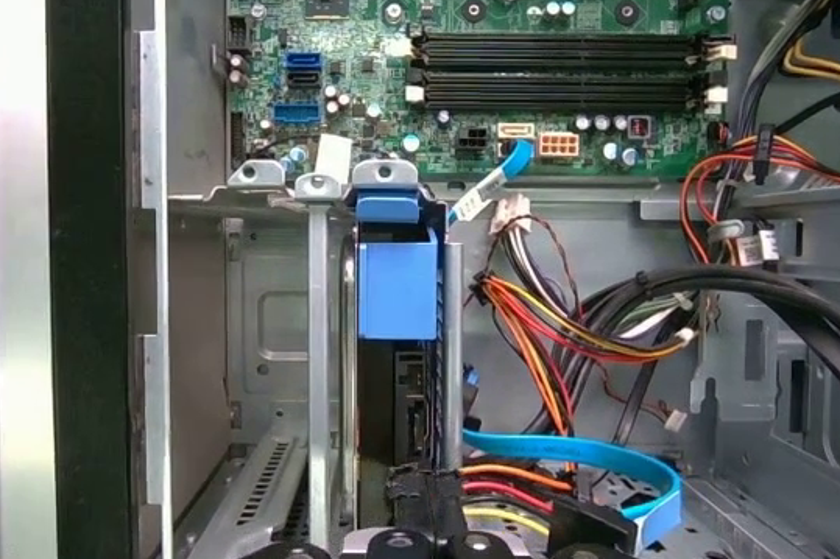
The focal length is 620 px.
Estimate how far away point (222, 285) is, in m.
0.316
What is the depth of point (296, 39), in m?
0.306
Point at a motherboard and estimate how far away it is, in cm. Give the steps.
Pixel: (437, 24)
Edge pixels: (229, 31), (728, 31)
Apparent span = 728 - 229 = 499 px
True span: about 24.7 cm
Distance = focal length * true span / apparent span = 620 * 24.7 / 499 = 30.7 cm
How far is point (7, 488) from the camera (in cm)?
33.4
